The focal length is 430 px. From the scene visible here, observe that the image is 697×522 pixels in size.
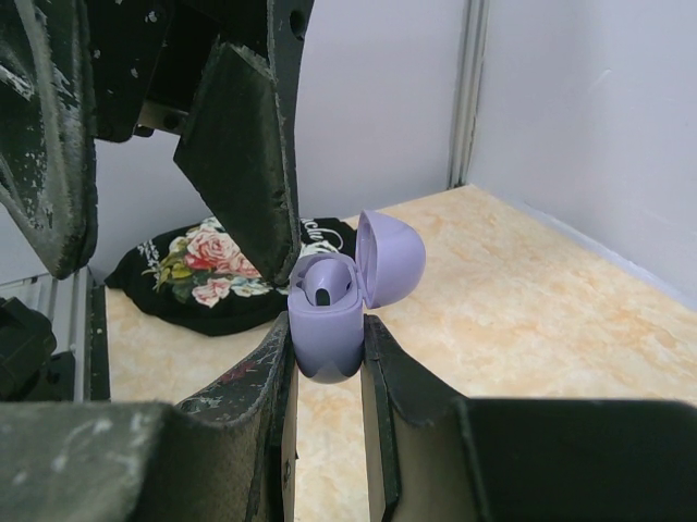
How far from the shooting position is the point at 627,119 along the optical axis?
0.59m

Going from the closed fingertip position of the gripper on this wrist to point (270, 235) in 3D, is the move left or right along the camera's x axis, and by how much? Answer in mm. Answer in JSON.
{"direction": "left", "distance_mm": 18}

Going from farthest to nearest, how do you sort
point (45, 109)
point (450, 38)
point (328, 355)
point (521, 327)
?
1. point (450, 38)
2. point (521, 327)
3. point (328, 355)
4. point (45, 109)

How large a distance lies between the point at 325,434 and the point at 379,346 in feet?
1.17

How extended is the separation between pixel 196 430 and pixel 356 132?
2.562 feet

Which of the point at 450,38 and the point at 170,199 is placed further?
the point at 450,38

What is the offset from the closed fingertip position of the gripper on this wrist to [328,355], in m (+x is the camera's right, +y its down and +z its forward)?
(-0.001, 0.003, -0.038)

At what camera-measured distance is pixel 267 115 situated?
120mm

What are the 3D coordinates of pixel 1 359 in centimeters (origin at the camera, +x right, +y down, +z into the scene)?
(-29.2, 8.0, 35.5)

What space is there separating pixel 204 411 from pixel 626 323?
0.61 m

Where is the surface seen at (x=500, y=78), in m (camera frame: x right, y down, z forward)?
(0.276, -0.337, 0.768)

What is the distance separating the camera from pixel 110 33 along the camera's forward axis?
12.2 centimetres

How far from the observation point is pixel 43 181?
7.9 centimetres

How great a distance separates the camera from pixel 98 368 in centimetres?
51.8

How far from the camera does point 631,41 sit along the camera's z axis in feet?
1.82

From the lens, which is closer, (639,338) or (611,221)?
(639,338)

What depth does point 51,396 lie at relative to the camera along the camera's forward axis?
446 millimetres

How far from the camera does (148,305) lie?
1.891 feet

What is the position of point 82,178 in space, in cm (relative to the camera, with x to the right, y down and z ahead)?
(-4.9, -1.6, 7.8)

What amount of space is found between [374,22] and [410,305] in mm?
464

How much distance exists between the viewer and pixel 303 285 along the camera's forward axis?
11.7 cm

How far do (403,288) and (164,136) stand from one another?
2.072ft

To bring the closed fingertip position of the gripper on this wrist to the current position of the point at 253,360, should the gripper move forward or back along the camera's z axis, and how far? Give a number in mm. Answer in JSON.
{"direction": "back", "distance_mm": 48}

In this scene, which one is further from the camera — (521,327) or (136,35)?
(521,327)

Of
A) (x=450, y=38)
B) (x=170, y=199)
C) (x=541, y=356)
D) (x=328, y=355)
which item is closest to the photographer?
(x=328, y=355)

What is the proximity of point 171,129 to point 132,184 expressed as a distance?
1.858 ft

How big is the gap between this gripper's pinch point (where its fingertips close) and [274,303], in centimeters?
42.2
